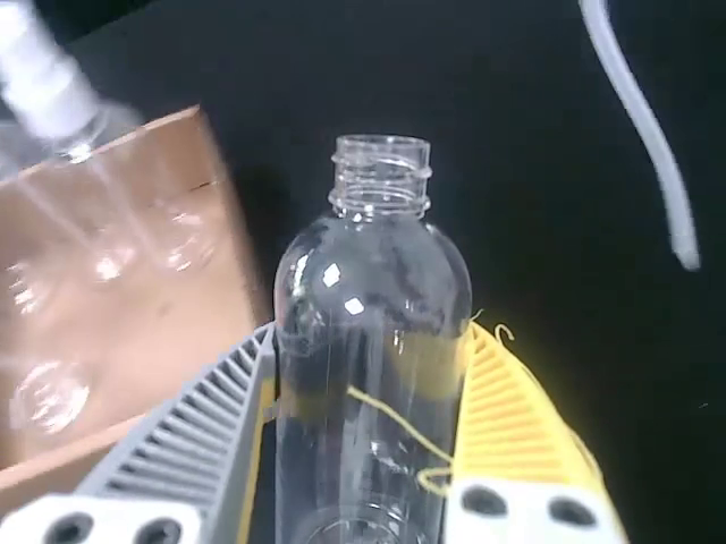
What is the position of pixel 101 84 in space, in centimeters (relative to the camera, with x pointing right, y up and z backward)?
(-19.6, 14.2, -40.9)

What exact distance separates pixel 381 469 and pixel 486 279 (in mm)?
168

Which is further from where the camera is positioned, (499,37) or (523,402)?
(499,37)

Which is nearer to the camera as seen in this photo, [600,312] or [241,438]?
[241,438]

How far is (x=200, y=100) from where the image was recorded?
0.376 meters

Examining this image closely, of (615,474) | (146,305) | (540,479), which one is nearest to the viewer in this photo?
(540,479)

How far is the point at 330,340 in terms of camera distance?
10.5 cm

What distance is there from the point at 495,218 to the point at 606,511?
0.708 feet

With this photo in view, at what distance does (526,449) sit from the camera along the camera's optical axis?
0.089 meters

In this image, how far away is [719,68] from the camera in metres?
0.297

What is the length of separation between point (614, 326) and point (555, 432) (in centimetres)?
16.8

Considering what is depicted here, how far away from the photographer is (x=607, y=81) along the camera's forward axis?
31.1 centimetres

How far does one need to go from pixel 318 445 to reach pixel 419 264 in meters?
0.045

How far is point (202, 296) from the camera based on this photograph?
291 mm

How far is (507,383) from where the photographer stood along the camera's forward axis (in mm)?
105

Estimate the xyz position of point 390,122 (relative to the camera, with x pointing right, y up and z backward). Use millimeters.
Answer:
(26, 90, -328)

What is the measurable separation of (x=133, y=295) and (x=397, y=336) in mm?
240

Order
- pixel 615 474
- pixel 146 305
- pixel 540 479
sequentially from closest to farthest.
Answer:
1. pixel 540 479
2. pixel 615 474
3. pixel 146 305

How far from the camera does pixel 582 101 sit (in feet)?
1.004

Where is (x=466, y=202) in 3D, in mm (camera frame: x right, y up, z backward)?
(65, 35, -286)

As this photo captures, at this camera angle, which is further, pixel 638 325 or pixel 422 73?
pixel 422 73

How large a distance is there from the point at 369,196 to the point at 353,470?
58 mm

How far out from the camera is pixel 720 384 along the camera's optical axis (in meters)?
0.215
